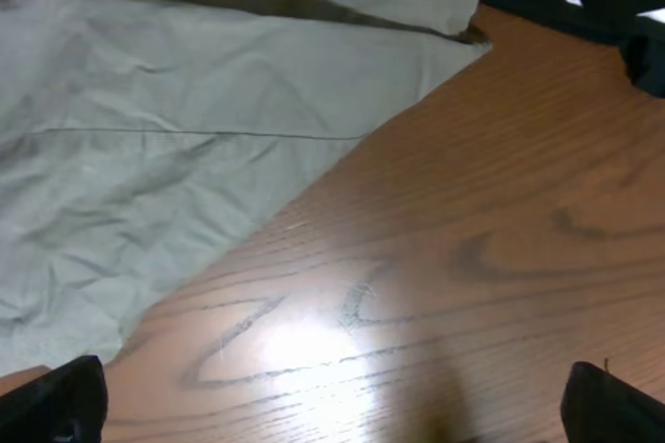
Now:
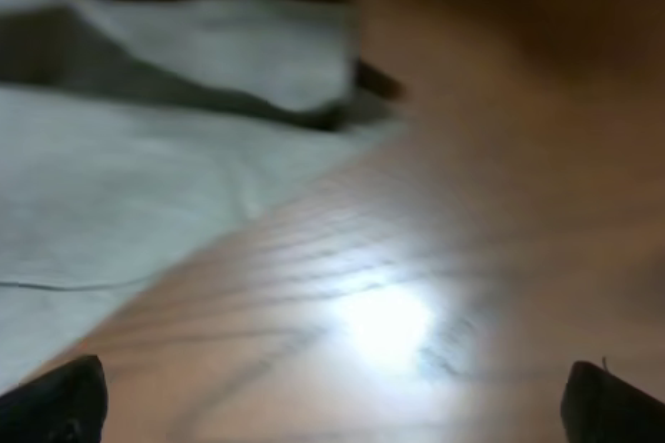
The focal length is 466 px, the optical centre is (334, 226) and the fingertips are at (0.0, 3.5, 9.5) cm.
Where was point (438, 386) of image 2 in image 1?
[352, 329]
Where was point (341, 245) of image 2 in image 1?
[292, 243]
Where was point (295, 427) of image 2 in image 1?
[264, 367]
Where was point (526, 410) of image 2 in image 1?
[407, 343]
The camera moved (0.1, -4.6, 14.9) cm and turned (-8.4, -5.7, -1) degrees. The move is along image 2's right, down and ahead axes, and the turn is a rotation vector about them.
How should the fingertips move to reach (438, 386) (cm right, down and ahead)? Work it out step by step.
In image 1: (352, 329)
Lens distortion: small
Without the rotation = (352, 329) rotated by (8.4, 5.7, 1) degrees = (397, 260)
Parallax in y = 260 - 386 = -126 px
Pixels from centre = 260 - 226 = 34 px
Depth = (focal length × move down - pixels from centre × move ahead) / parallax = (466 × (-4.6) - 34 × 14.9) / (-126) = (-2143.6 - 506.6) / (-126) = -2650.2 / (-126) = 21.0 cm
Right of the camera = (x - centre x) × depth / focal length = (438 - 334) × 21.0 / 466 = 4.7 cm
Down from the camera = (y - centre y) × depth / focal length = (386 - 226) × 21.0 / 466 = 7.2 cm
From the fingertips = (right, down, depth) - fingertips = (4.7, 7.2, 21.0) - (0.0, 3.5, 9.5) = (4.7, 3.7, 11.5) cm
Is that point where the fingertips would close? no
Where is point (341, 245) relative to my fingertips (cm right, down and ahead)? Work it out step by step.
In image 1: (292, 243)
Lens distortion: small
Without the rotation = (292, 243) rotated by (8.4, 5.7, 1) degrees = (339, 174)
Parallax in y = 174 - 245 = -71 px
Pixels from centre = 174 - 226 = -52 px
Depth = (focal length × move down - pixels from centre × move ahead) / parallax = (466 × (-4.6) - (-52) × 14.9) / (-71) = (-2143.6 - (-774.8)) / (-71) = -1368.8 / (-71) = 19.3 cm
Right of the camera = (x - centre x) × depth / focal length = (341 - 334) × 19.3 / 466 = 0.3 cm
Down from the camera = (y - centre y) × depth / focal length = (245 - 226) × 19.3 / 466 = 0.8 cm
From the fingertips = (right, down, depth) - fingertips = (0.3, 0.8, 19.3) - (0.0, 3.5, 9.5) = (0.3, -2.7, 9.8) cm
Is that point where the fingertips would close? no
